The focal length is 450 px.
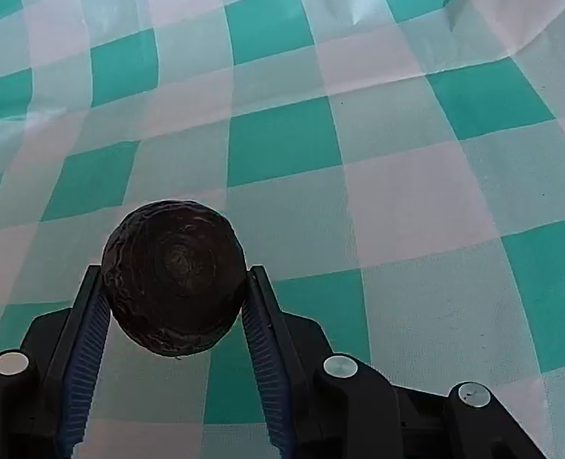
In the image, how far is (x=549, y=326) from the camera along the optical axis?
0.136 meters

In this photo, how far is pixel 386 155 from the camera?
0.205 metres

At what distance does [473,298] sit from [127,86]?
271 millimetres

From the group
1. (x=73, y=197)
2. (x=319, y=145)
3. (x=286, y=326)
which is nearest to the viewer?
(x=286, y=326)

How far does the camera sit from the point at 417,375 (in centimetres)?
14.0

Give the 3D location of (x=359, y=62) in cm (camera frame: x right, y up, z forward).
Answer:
(5.0, 9.7, 25.6)

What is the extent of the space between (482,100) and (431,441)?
185 millimetres

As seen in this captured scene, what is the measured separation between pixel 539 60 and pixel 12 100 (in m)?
0.382

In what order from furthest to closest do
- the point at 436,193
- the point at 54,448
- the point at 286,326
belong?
the point at 436,193 → the point at 286,326 → the point at 54,448

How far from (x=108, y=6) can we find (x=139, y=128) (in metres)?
0.127

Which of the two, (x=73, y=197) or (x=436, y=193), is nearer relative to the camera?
(x=436, y=193)

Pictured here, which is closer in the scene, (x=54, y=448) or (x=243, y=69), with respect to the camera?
(x=54, y=448)

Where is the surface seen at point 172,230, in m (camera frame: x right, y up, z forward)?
(-0.028, 0.000, 0.112)

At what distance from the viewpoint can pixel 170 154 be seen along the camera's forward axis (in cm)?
24.3

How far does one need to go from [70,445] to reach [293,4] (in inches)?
11.74

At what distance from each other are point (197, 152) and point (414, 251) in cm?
12.9

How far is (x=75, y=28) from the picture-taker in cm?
31.1

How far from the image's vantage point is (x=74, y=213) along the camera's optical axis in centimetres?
23.1

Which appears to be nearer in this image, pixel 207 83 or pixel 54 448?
pixel 54 448

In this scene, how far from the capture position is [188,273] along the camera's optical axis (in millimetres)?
110

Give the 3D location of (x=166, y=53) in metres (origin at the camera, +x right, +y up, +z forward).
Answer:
(-0.082, 0.129, 0.305)

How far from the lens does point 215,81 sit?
11.12 inches

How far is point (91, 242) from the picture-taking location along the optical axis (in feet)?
0.700
